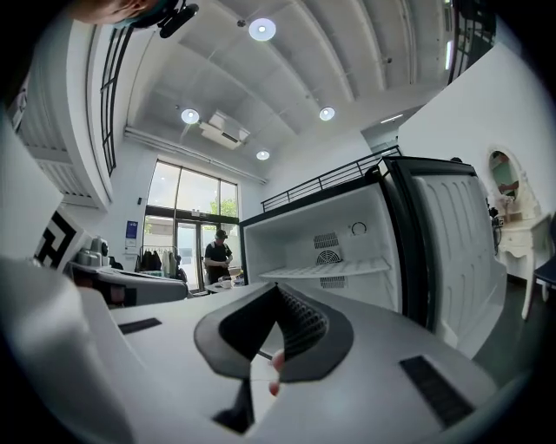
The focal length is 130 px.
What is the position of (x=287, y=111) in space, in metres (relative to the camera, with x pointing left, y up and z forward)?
(-0.347, 3.975, 3.949)

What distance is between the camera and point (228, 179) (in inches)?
204.06

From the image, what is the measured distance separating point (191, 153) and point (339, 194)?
5188mm

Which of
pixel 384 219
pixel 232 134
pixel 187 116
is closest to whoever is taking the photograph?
pixel 384 219

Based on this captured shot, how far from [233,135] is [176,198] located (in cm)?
275.3

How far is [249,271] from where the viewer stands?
14.86 inches

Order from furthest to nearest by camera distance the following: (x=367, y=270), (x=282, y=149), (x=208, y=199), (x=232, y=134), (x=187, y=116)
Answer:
(x=282, y=149), (x=208, y=199), (x=232, y=134), (x=187, y=116), (x=367, y=270)

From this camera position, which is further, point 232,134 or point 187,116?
point 232,134

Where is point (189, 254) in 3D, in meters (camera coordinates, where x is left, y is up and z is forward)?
(2.771, -1.083, 3.617)

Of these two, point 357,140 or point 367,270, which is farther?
point 357,140

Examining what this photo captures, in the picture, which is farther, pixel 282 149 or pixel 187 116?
pixel 282 149

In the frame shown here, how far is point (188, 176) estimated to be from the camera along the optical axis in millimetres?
4062

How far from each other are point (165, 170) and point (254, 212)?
3.752 metres

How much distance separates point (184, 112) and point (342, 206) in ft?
15.369

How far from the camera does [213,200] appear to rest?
15.252ft

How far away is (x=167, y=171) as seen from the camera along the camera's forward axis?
3453 mm

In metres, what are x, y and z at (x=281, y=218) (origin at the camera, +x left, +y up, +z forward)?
(-0.009, 0.004, 0.335)

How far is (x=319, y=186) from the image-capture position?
4592mm

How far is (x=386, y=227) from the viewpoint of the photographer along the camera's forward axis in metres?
0.186

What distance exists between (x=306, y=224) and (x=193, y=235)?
14.746 feet

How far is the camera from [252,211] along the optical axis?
18.405ft

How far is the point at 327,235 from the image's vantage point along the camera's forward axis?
1.449 ft

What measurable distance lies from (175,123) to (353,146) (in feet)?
20.178
